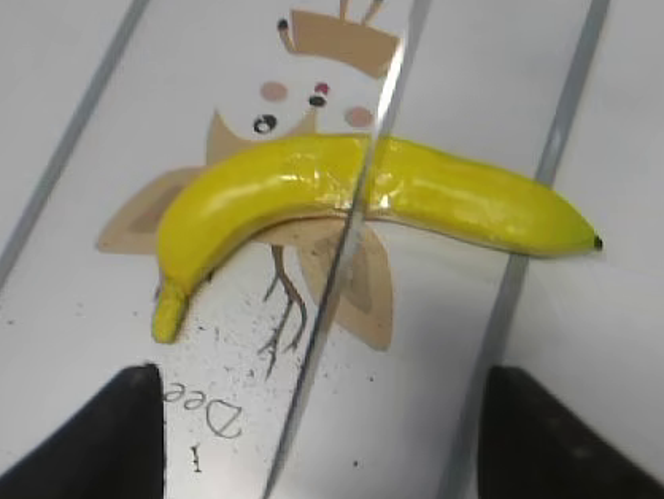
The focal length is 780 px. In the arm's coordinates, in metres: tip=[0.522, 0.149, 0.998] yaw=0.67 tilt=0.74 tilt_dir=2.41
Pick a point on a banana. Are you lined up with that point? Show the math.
Banana: pixel (270, 188)
Where the gripper would land if lowered vertically: (386, 487)
Offset right in the picture ~ -0.042 m
Offset up in the picture ~ 0.114 m
Picture right, in the arm's axes = (cos(yaw), sin(yaw)) = (cos(0.67), sin(0.67)) = (0.784, 0.621)
Picture up, in the arm's axes = (-sin(yaw), cos(yaw)) = (-0.621, 0.784)
Move = offset right * picture right + offset up * picture up = -0.042 * (0.784, 0.621) + 0.114 * (-0.621, 0.784) = (-0.104, 0.063) m
Target = tip + move = (0.522, 0.149) + (-0.104, 0.063) = (0.418, 0.212) m
Distance to move = sqrt((-0.104)**2 + 0.063**2) = 0.122 m
Lined up (within 0.02 m)? 0.122 >= 0.02, so no
